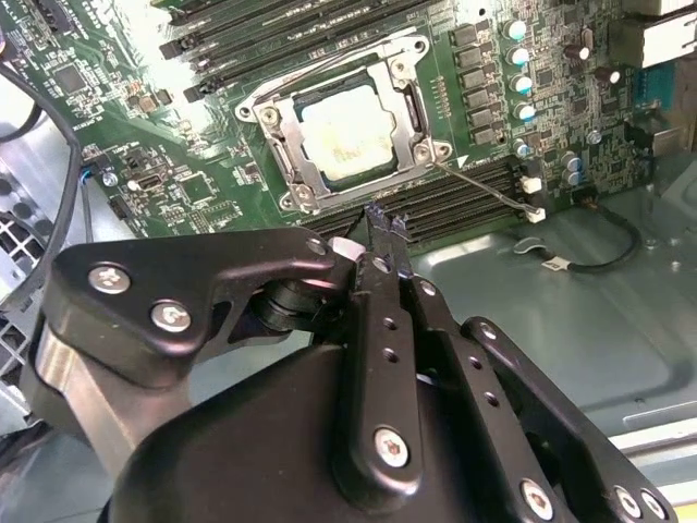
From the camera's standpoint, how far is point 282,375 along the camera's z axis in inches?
2.95

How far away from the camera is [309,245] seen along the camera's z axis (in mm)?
111

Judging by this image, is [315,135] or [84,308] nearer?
[84,308]

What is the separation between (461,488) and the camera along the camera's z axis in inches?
2.72

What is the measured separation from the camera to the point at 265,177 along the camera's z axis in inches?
9.61

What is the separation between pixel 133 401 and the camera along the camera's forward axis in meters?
0.066

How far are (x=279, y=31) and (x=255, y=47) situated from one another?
0.014 m

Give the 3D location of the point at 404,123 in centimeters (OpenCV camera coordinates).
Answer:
(3.0, -7.0, 22.4)

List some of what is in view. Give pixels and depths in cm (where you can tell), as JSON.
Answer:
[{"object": "thin wire lever", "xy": [490, 189]}, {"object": "cpu cover", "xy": [411, 109], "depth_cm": 22.2}]

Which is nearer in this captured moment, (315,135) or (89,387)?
(89,387)

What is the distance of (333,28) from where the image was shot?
7.97 inches

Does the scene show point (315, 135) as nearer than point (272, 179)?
Yes

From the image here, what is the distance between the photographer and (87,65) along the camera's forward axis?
20.9cm

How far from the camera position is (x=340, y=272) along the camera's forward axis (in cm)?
11.9

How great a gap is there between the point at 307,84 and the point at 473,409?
182mm

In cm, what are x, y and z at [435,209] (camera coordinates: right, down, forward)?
(5.3, -3.0, 25.7)

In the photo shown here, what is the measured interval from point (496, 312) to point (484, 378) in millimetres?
146
